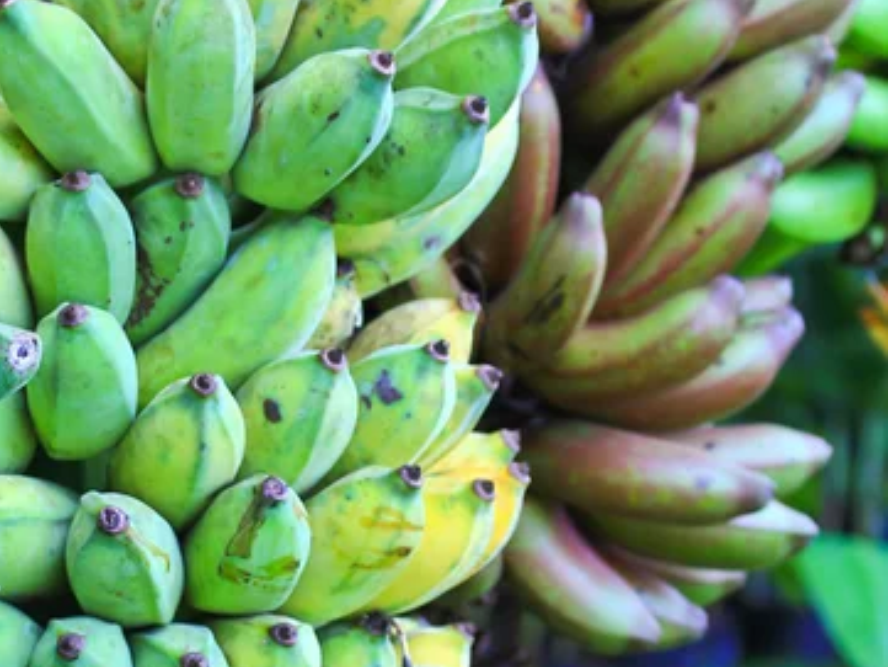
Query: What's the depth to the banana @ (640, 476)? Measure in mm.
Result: approx. 1124 mm
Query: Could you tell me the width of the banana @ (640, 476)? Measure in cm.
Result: approx. 3.9 cm
